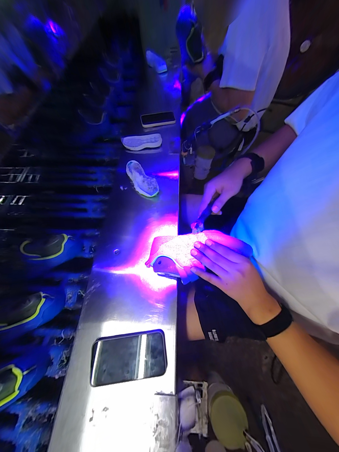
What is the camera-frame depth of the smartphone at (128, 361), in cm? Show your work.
Opposite edges: (91, 363), (166, 353)
True size across the view ≈ 16.8 cm
Size in the image = √((166 − 91)² + (363 − 353)²) = 76 px
Focal length ≈ 140 px
Depth = focal length × true size ÷ size in the image = 140 × 16.8 ÷ 76 = 30.9 cm
